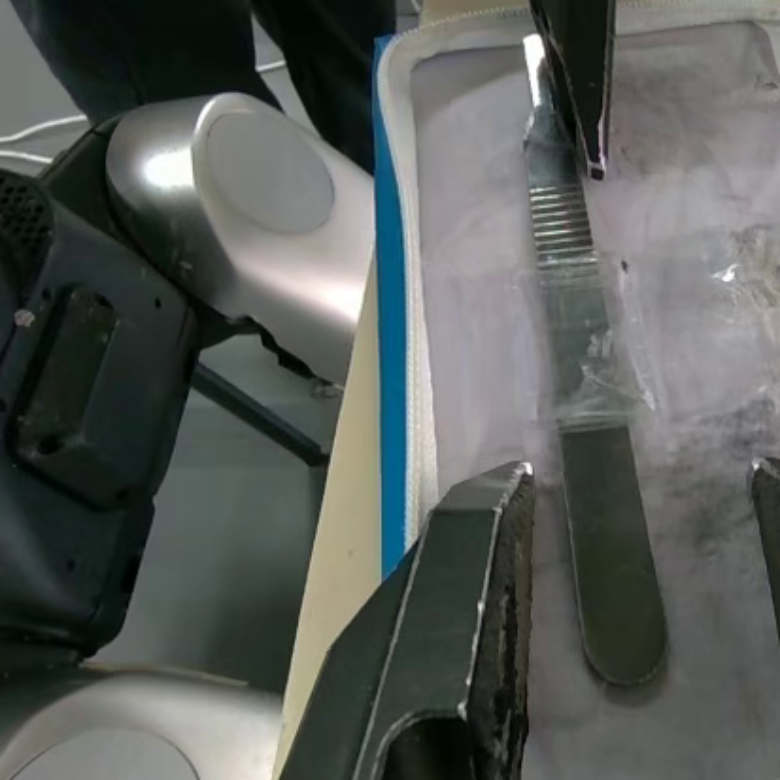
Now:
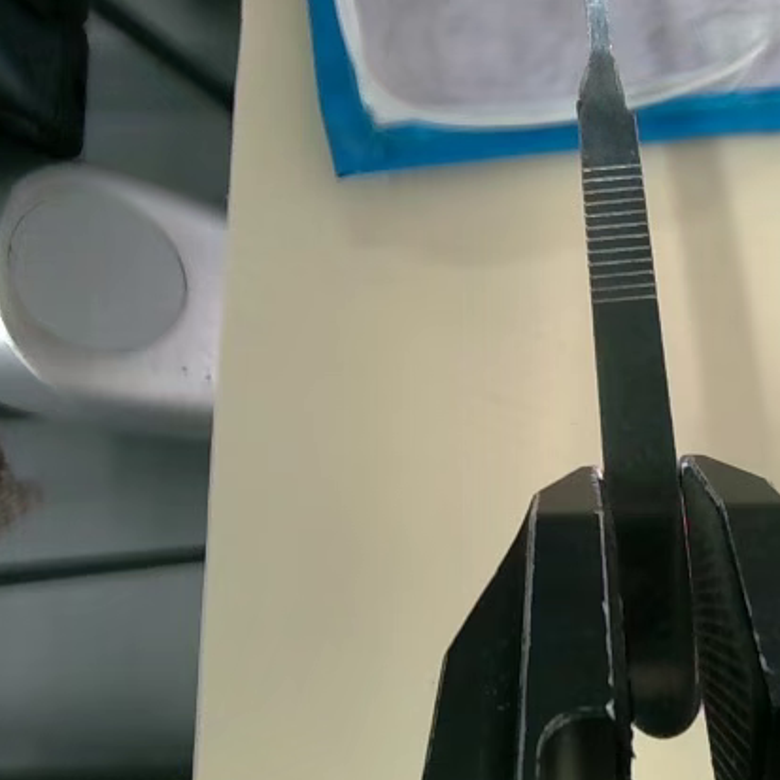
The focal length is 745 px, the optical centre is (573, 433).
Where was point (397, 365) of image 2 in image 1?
out of view
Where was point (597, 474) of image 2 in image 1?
on the gripper
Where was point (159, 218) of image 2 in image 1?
[181, 712]
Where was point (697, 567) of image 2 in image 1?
on the gripper
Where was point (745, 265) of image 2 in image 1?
out of view
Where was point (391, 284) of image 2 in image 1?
out of view
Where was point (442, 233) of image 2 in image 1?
out of view
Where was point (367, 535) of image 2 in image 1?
out of view
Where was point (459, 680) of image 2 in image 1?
on the gripper
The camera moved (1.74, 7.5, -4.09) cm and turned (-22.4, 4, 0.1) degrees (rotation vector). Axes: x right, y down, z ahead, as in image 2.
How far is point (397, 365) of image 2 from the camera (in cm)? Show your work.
Same point in image 1: out of view, so can't triangulate
Estimated depth ≈ 14.2 cm
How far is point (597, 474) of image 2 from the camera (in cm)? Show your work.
Same point in image 1: it moves with the camera, so can't triangulate
Estimated depth ≈ 9.1 cm
